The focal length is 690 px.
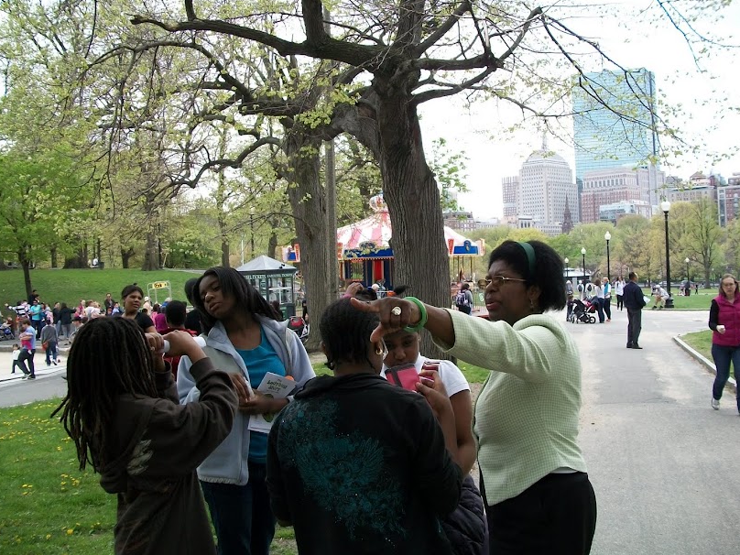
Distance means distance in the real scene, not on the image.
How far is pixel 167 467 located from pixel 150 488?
0.12 m

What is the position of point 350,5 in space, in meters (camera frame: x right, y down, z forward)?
(-0.29, -4.03, 10.16)

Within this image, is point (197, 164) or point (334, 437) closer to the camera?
point (334, 437)

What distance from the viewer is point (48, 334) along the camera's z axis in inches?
869

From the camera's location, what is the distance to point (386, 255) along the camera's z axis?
26393 millimetres

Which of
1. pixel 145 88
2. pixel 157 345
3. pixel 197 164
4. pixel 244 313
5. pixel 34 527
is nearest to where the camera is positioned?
pixel 157 345

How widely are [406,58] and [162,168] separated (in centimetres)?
818

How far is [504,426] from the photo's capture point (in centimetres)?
263

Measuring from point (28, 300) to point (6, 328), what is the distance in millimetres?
2067

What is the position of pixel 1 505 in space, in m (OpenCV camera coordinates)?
(-3.39, 2.10, 6.41)

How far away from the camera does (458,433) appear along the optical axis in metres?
3.03

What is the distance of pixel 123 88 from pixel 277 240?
28.9 meters

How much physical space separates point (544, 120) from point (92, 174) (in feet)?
22.8

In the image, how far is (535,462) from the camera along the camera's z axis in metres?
2.56

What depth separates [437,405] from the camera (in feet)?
8.87

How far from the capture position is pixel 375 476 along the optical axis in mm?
2242

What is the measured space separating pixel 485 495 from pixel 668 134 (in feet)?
24.7

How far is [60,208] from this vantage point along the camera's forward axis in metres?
14.7

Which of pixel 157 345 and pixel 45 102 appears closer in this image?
pixel 157 345

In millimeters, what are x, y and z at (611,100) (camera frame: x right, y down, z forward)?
(3348, -2458, 9484)

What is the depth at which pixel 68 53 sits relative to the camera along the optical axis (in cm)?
1113

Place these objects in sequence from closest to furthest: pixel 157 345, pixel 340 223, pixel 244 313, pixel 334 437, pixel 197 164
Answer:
pixel 334 437, pixel 157 345, pixel 244 313, pixel 197 164, pixel 340 223

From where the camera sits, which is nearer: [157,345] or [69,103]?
[157,345]
